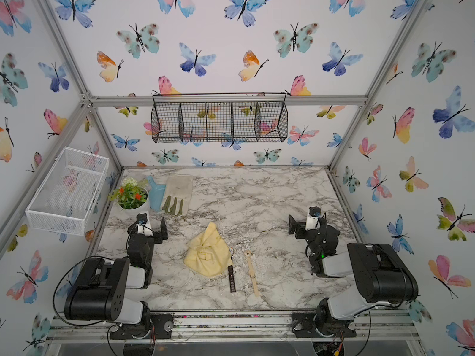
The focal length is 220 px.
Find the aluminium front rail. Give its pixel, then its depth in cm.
(57, 331), 74.7 cm
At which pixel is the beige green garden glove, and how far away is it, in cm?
(179, 187), 111.9 cm
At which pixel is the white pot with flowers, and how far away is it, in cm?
(132, 197), 89.5 cm
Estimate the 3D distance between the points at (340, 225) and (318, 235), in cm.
34.5
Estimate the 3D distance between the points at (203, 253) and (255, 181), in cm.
47.4
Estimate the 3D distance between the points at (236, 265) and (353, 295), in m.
0.432
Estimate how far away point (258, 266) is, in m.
0.889
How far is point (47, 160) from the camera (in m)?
0.706
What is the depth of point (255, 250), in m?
0.933
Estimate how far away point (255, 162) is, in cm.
125.2
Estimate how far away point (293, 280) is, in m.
0.856
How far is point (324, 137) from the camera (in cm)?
112.4
